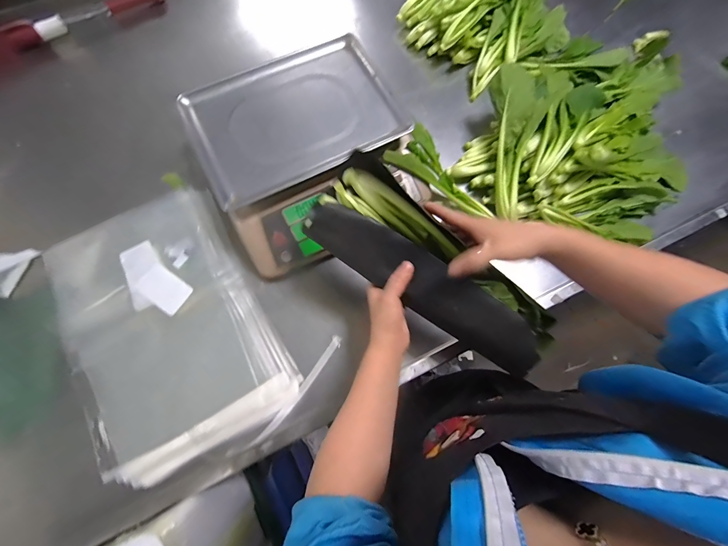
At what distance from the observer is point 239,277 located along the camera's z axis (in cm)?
55.1

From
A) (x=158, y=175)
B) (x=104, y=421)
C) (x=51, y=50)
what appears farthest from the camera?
(x=51, y=50)

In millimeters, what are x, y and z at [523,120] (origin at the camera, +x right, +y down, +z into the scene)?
(281, -269, 556)

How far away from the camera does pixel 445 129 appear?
676 millimetres

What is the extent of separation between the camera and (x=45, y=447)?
1.826 feet

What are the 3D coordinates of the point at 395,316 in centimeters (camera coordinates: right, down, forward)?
(3.8, 5.3, 38.3)

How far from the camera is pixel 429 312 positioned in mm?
409

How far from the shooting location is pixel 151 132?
639 millimetres

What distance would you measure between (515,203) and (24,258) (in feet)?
2.836

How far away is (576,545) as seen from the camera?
0.598ft

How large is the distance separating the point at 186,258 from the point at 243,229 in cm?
13.0

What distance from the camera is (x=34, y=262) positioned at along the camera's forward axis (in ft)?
1.817

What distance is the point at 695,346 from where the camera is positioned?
0.282 metres

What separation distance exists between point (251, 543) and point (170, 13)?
1090 mm

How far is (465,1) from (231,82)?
49.7cm

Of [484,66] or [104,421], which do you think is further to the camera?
[484,66]

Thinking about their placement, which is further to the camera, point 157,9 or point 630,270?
point 157,9

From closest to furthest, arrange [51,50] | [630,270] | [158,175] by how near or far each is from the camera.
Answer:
[630,270], [158,175], [51,50]

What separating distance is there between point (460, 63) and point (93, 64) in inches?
32.11

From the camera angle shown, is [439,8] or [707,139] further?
[707,139]

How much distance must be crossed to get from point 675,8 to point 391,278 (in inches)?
46.77

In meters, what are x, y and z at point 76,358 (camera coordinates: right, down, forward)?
(-0.453, 0.135, 0.497)

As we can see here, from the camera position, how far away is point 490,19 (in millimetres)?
675
